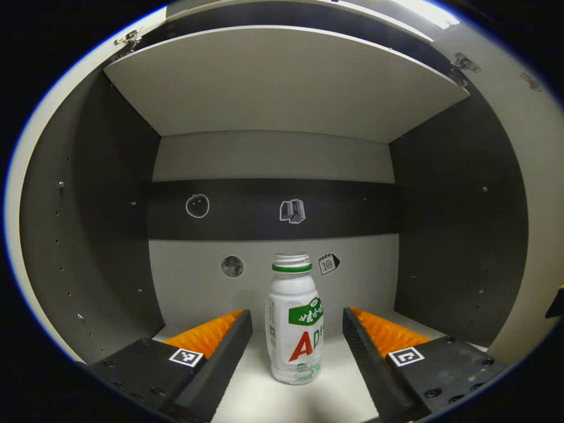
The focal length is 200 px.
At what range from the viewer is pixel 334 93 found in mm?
234

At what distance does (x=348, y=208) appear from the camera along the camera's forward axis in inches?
14.12

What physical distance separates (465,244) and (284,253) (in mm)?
301

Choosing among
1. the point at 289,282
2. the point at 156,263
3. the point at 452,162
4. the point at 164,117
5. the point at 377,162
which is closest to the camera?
the point at 289,282

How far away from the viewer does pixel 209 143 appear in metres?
0.348

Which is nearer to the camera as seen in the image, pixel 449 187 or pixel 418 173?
pixel 449 187

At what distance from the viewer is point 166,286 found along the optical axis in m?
0.305

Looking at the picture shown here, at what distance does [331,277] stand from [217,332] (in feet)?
0.909

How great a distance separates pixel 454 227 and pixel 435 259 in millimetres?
79

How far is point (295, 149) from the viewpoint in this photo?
36.3 cm

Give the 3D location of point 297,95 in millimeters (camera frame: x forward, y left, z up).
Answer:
(246, -20, 196)

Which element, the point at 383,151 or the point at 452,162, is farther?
the point at 383,151

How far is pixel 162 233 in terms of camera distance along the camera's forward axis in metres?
0.315

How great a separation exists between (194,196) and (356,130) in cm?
34.1

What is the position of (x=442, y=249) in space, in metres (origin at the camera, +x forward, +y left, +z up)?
(0.239, -0.262, -0.069)

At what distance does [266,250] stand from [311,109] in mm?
282

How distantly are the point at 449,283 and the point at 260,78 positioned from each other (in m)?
0.445

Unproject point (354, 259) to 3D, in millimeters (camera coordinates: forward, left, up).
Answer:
(352, -141, -106)

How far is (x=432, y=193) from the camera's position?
26.5 cm

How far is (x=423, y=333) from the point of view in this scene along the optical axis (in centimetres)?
22.3

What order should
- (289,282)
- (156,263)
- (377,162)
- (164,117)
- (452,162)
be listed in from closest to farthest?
(289,282), (452,162), (164,117), (156,263), (377,162)

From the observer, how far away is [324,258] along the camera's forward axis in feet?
1.131

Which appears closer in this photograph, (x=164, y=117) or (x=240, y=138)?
(x=164, y=117)
